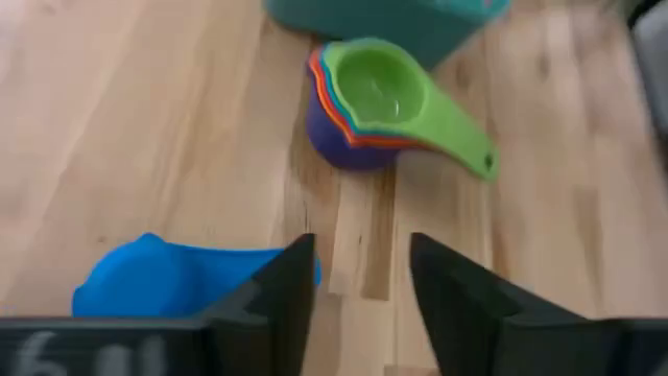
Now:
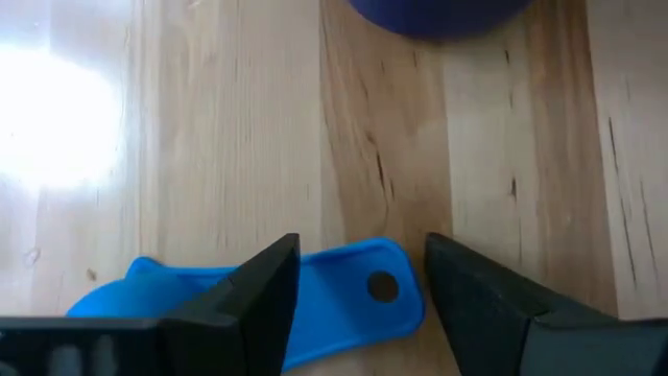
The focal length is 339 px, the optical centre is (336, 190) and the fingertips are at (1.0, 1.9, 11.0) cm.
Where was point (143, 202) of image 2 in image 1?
[158, 198]
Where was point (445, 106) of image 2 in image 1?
[339, 198]
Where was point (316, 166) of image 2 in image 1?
[274, 209]
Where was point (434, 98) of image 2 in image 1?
[336, 193]
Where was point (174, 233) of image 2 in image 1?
[177, 222]
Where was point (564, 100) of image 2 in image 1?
[383, 211]
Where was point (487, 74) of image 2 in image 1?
[358, 190]
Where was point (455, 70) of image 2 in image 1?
[346, 184]
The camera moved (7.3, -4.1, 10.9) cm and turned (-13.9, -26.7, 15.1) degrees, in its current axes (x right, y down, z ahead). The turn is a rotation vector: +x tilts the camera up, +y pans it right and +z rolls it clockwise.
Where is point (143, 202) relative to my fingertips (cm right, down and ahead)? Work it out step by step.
Same point in image 1: (158, 198)
Lens distortion: small
Corrected for the turn = (158, 198) rotated by (13.9, 26.7, -15.1) degrees = (325, 140)
Shift in x = 325 - 143 = 182 px
Pixels from centre = 325 - 336 = -11 px
Depth = (focal length * move right - pixels from centre * move ahead) / shift = (339 * 7.3 - (-11) * 10.9) / 182 = (2474.7 - (-119.9)) / 182 = 2594.6 / 182 = 14.3 cm
Right of the camera = (x - centre x) * depth / focal length = (143 - 336) * 14.3 / 339 = -8.1 cm
Down from the camera = (y - centre y) * depth / focal length = (202 - 190) * 14.3 / 339 = 0.5 cm
From the fingertips = (right, down, depth) - fingertips = (-8.1, 0.5, 14.3) - (1.0, 1.9, 11.0) = (-9.1, -1.4, 3.3) cm
Between the fingers? no
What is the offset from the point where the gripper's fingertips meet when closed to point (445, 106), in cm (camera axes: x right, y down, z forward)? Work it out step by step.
Same point in image 1: (339, 198)
Lens distortion: small
Corrected for the turn = (339, 198) rotated by (13.9, 26.7, -15.1) degrees = (502, 85)
Shift in x = 502 - 445 = 57 px
Pixels from centre = 502 - 336 = 166 px
Depth = (focal length * move right - pixels from centre * move ahead) / shift = (339 * 7.3 - 166 * 10.9) / 57 = (2474.7 - 1809.4) / 57 = 665.3 / 57 = 11.7 cm
Right of the camera = (x - centre x) * depth / focal length = (445 - 336) * 11.7 / 339 = 3.8 cm
Down from the camera = (y - centre y) * depth / focal length = (106 - 190) * 11.7 / 339 = -2.9 cm
From the fingertips = (right, down, depth) - fingertips = (3.8, -2.9, 11.7) - (1.0, 1.9, 11.0) = (2.8, -4.8, 0.7) cm
Between the fingers? no
